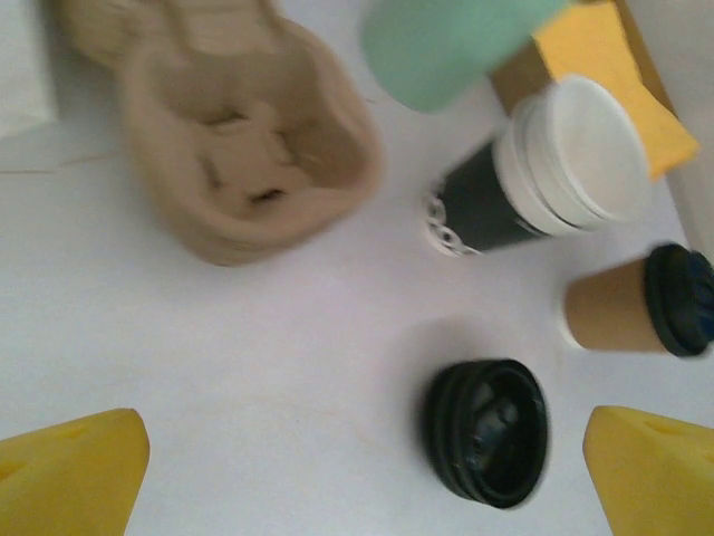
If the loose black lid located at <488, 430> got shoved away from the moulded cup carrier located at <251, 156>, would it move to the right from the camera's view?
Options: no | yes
yes
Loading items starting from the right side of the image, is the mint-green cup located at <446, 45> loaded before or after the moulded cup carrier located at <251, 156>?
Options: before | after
before
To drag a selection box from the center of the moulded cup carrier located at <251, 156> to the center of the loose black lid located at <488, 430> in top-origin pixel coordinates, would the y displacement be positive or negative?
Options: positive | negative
positive
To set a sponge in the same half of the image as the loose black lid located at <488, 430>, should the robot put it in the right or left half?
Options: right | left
right
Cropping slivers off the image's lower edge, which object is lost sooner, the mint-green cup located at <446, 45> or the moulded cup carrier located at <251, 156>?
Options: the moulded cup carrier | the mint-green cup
the moulded cup carrier
